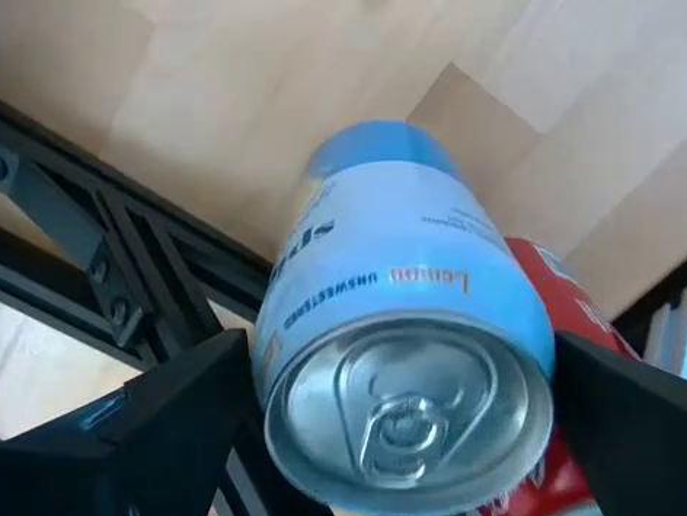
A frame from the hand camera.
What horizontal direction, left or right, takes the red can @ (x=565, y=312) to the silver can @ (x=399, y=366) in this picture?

left

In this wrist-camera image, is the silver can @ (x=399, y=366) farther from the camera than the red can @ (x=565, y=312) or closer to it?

closer

